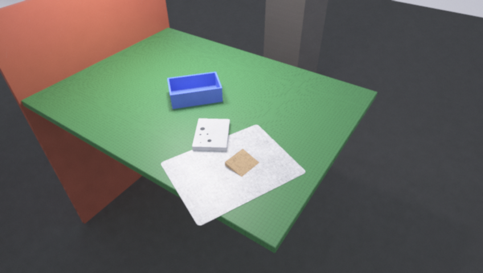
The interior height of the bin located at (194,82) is 61 mm.
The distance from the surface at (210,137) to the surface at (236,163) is 151 mm.
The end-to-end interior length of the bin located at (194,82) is 193 mm.
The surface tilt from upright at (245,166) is 78°.
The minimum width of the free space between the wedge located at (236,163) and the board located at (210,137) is 45 mm.
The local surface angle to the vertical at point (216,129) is 90°.
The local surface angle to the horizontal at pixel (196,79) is 90°.
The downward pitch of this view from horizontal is 41°.
